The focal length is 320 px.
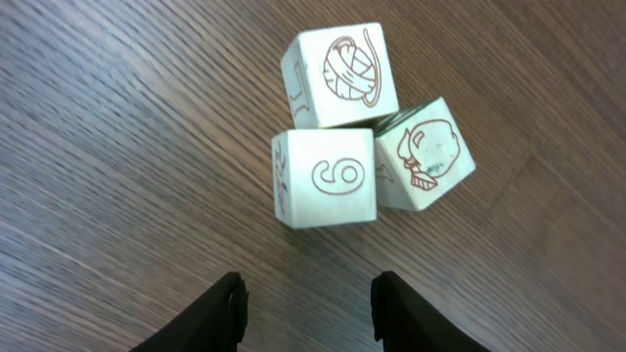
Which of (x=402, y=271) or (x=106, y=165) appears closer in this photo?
(x=106, y=165)

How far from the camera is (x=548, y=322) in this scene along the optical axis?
6.57 inches

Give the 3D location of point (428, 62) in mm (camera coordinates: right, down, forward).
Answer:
(52, -52, 143)

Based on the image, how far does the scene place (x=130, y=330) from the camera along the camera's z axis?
0.361ft

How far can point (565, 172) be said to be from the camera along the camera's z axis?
16.8 cm

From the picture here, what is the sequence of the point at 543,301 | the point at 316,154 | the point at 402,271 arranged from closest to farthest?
the point at 316,154
the point at 402,271
the point at 543,301

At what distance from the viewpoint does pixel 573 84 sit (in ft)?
0.554

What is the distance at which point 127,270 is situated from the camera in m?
0.109

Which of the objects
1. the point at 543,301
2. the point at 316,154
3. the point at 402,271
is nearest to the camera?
the point at 316,154

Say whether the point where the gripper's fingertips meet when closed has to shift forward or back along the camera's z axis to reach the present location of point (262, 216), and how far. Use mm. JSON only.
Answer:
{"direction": "forward", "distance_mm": 27}

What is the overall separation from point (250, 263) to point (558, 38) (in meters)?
0.191

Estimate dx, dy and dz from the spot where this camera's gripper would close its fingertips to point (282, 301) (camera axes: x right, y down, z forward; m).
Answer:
(-0.012, 0.016, 0.030)

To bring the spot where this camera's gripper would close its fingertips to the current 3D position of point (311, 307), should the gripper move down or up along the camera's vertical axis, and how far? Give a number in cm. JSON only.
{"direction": "down", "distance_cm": 1.9}

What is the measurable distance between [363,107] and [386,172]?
0.026m

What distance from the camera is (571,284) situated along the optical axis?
0.171 metres

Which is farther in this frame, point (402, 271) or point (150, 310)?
point (402, 271)

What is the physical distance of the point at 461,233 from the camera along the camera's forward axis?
150 millimetres

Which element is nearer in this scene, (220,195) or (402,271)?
(220,195)

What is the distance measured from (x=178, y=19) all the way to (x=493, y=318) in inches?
7.57

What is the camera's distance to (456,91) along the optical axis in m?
0.147

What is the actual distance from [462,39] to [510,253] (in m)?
0.108

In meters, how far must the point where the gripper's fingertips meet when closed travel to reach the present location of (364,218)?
0.027

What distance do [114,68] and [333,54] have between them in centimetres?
7.4

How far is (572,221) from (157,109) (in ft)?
0.689

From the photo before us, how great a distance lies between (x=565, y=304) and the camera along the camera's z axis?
0.559ft

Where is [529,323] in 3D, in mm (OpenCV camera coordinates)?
(112, 76, 163)

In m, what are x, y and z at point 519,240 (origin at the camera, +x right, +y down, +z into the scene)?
(0.105, 0.032, 0.160)
